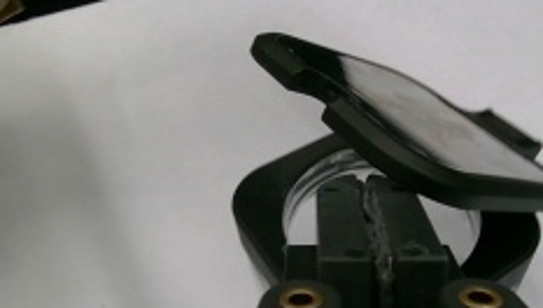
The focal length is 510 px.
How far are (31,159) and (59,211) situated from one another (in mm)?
50

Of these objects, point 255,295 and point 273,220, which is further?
point 255,295

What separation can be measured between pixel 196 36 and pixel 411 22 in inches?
6.36

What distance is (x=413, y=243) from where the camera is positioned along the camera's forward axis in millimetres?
76

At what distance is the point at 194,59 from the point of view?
36.7 cm

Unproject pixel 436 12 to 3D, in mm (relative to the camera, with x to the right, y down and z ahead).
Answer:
(129, -110, 390)

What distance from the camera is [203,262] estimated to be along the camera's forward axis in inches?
9.35

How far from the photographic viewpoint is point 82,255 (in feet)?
0.815

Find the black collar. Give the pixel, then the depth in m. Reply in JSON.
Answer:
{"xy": [257, 208], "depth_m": 0.151}

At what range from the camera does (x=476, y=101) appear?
0.305 meters

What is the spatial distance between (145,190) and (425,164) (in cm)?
20.7

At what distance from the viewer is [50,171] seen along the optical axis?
294 millimetres

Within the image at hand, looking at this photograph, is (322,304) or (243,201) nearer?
(322,304)

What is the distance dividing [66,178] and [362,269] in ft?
0.813

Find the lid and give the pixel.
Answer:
[415,122]

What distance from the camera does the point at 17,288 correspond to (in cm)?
23.8

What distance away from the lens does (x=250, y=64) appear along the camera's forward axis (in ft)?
1.175

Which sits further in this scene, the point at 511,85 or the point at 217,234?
the point at 511,85

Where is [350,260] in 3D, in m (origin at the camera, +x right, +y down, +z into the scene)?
(0.012, 0.016, 0.076)
